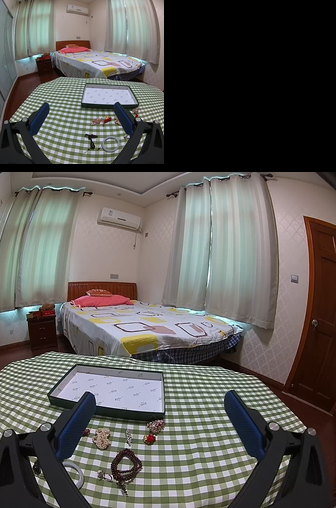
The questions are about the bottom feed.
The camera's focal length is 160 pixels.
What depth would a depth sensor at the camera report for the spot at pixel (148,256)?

Looks like 270.9 centimetres.

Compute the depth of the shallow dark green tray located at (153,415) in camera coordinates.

Roughly 34.6 centimetres.

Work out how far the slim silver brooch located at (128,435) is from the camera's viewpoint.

It's 29.5 centimetres away.

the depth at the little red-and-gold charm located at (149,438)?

28.9 centimetres, roughly.

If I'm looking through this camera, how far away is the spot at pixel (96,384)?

47.2 centimetres.

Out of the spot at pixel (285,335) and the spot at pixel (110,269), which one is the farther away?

It's the spot at pixel (110,269).

